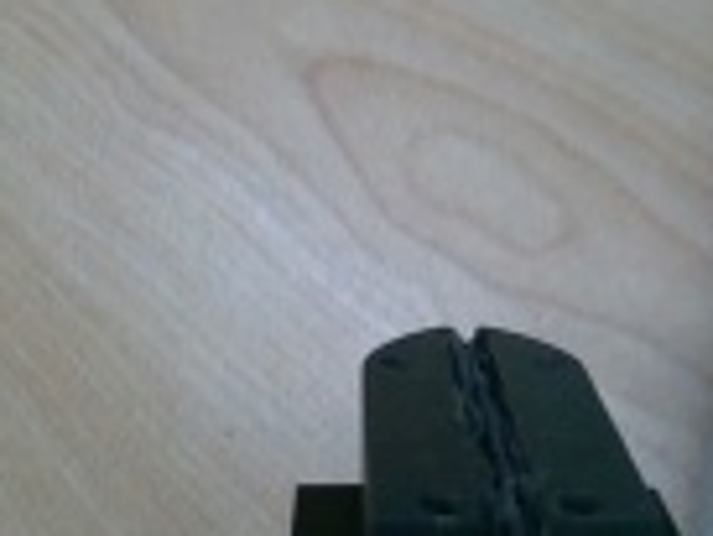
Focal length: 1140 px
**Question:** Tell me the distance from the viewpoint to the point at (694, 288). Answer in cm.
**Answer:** approx. 13 centimetres

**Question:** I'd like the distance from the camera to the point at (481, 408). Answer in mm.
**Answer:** approx. 92 millimetres

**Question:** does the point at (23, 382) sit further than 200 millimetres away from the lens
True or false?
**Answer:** false

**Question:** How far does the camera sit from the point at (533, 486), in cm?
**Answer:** approx. 8 centimetres

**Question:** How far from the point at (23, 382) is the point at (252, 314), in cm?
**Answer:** approx. 3 centimetres

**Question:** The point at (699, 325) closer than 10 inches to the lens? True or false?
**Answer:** true

